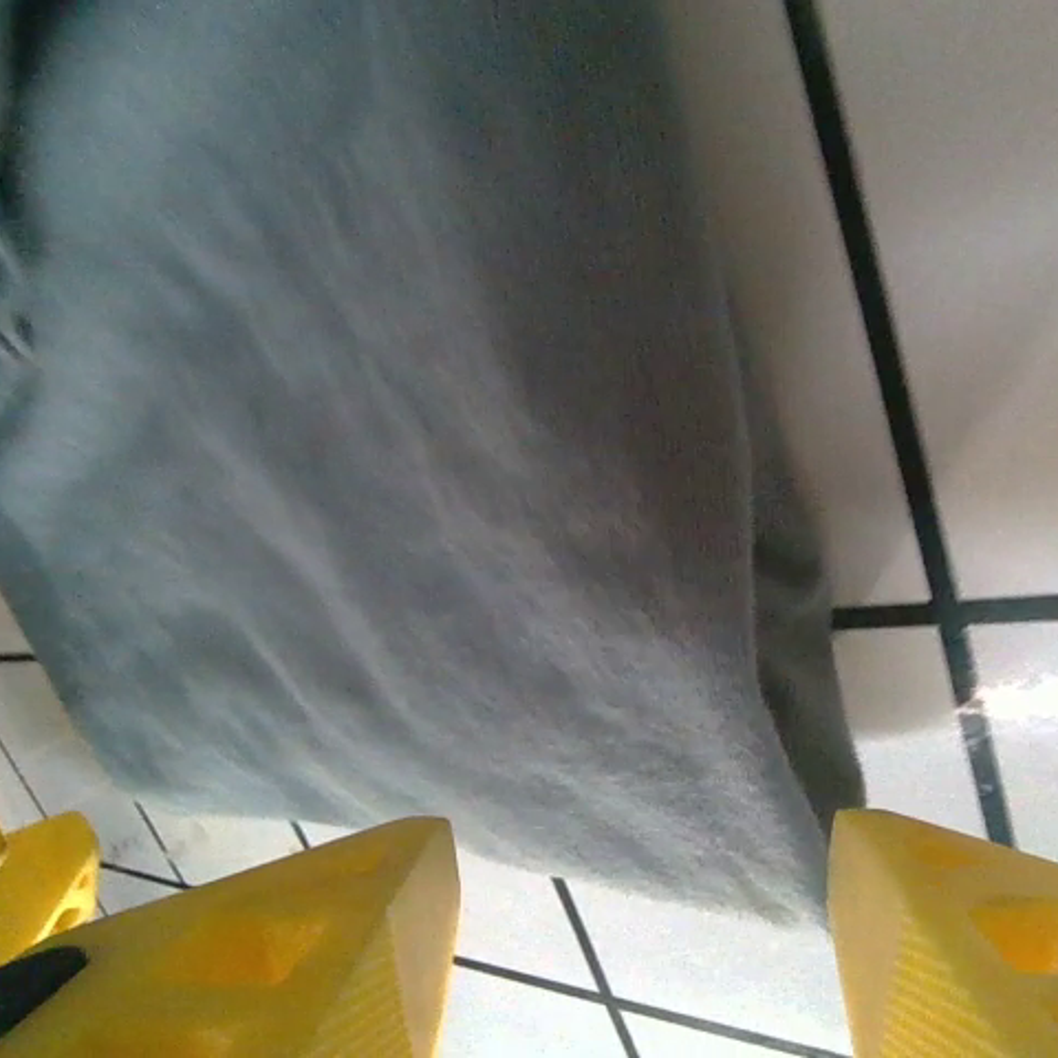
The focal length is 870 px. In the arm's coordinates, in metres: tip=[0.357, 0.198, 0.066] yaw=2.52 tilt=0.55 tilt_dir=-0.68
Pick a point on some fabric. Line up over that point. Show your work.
Fabric: pixel (375, 505)
Where the gripper would land: (786, 674)
Gap right in the image ≈ -0.067 m
Gap up in the image ≈ 0.017 m
Image right, in the arm's axes = (cos(yaw), sin(yaw)) = (cos(2.52), sin(2.52)) = (-0.813, 0.582)
Image up, in the arm's axes = (-sin(yaw), cos(yaw)) = (-0.582, -0.813)
Move = gap right × image right + gap up × image up = -0.067 × (-0.813, 0.582) + 0.017 × (-0.582, -0.813) = (0.045, -0.053) m
Goal = tip + move = (0.357, 0.198) + (0.045, -0.053) = (0.402, 0.145) m
Length of the move = √(0.045² + (-0.053)²) = 0.070 m
Lined up before moving (within 0.02 m)? 0.070 ≥ 0.02, so no
